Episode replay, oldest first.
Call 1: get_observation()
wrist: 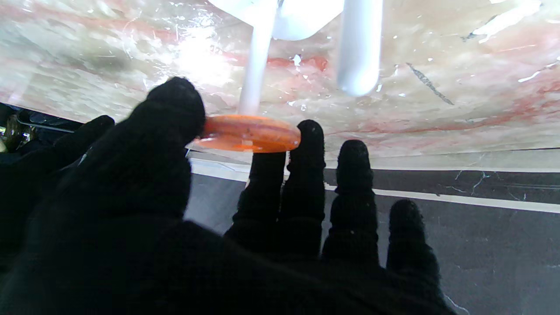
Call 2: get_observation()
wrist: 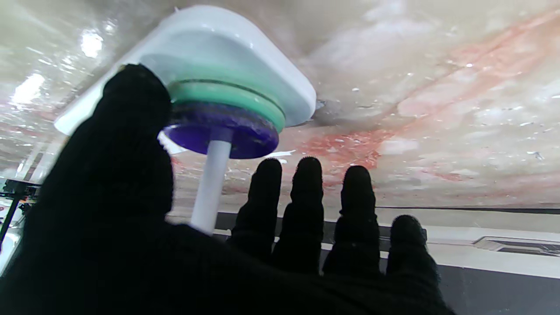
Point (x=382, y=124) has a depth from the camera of 0.163 m.
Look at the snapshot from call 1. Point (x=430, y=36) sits 0.179 m from the camera.
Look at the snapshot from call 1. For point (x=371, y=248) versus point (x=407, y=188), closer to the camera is point (x=371, y=248).
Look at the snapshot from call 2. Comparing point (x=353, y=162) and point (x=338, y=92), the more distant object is point (x=353, y=162).
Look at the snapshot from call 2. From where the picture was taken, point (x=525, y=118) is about 0.145 m away.
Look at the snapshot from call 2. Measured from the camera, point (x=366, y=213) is 0.129 m away.
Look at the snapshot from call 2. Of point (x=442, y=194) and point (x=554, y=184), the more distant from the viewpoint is point (x=442, y=194).
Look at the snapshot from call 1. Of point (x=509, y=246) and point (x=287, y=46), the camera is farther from point (x=509, y=246).
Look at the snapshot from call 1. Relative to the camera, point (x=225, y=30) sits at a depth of 0.198 m.
